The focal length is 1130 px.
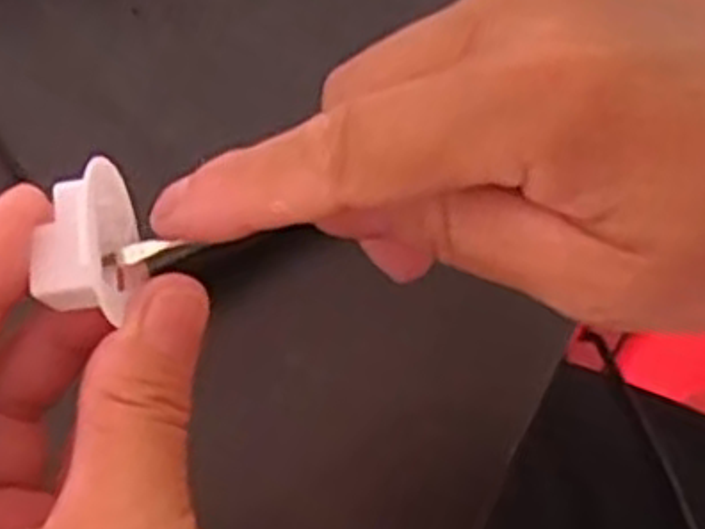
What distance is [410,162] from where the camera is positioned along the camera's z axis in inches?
7.69

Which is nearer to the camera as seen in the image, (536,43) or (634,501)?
(536,43)

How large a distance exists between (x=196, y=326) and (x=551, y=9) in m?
0.090

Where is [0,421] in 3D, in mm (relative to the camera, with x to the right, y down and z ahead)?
(-74, 33, 237)

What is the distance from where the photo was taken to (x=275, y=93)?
14.64 inches

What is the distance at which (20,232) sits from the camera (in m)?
0.208

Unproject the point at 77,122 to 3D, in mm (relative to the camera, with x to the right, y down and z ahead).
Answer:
(-92, -48, 373)

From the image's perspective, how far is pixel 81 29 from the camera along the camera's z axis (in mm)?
395

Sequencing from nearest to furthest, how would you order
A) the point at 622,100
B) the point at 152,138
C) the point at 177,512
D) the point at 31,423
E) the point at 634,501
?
the point at 622,100
the point at 177,512
the point at 31,423
the point at 152,138
the point at 634,501

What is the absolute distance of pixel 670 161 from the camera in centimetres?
18.7

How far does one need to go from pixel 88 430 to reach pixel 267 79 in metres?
0.192

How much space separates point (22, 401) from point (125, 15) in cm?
20.0

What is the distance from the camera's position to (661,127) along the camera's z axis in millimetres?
187

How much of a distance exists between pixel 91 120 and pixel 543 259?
0.210 m

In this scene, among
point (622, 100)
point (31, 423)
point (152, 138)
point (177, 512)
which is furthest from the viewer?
point (152, 138)

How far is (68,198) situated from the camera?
214 millimetres

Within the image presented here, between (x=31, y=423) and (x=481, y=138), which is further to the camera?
(x=31, y=423)

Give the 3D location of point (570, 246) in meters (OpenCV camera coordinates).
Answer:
(0.039, -0.003, 0.204)

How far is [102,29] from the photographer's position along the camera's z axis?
394mm

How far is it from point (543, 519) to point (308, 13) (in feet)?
0.683

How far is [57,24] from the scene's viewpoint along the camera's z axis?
395 millimetres
